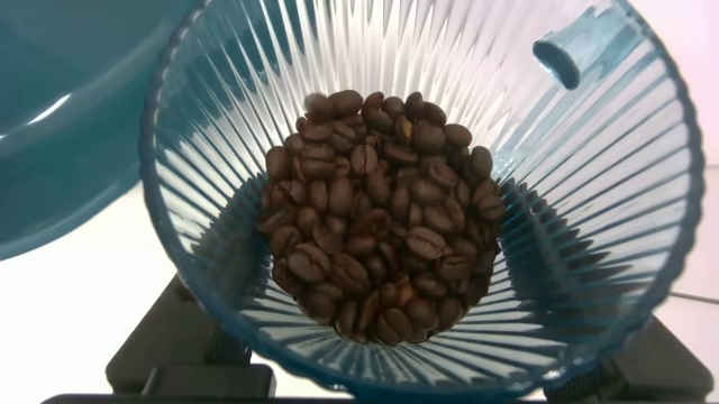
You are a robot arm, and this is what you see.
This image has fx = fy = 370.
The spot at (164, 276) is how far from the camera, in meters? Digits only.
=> 0.212
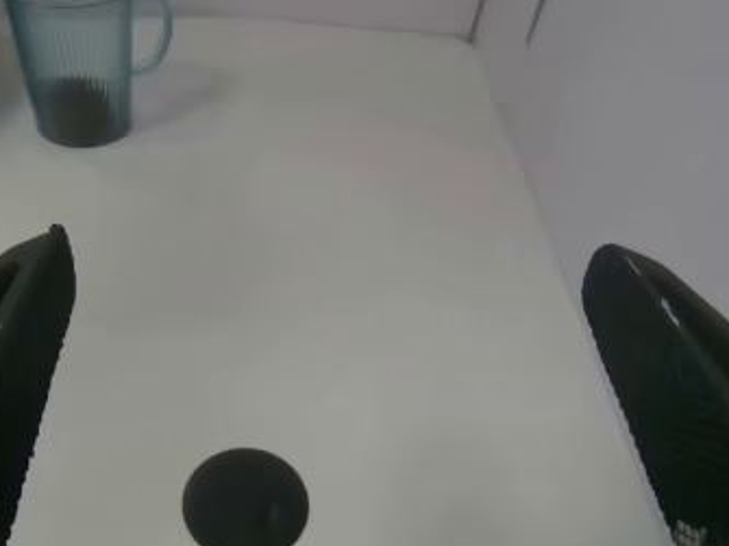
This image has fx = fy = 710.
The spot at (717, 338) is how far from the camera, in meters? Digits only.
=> 0.103
